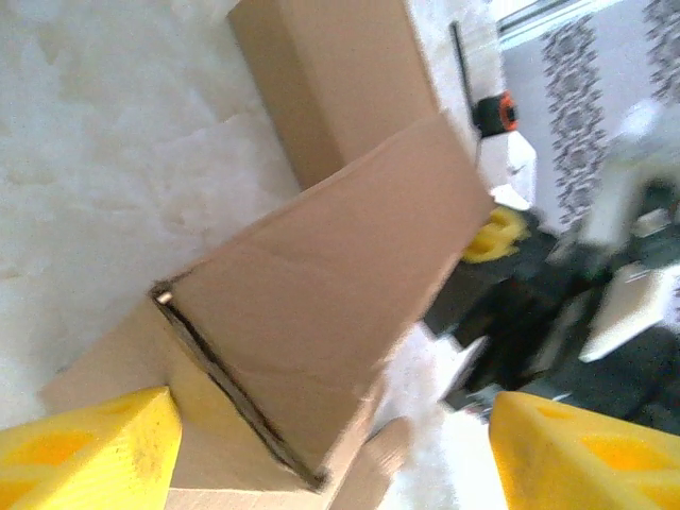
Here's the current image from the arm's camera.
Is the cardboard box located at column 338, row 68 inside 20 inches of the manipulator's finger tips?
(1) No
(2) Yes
2

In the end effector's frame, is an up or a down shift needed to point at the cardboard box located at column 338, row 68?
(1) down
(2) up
2

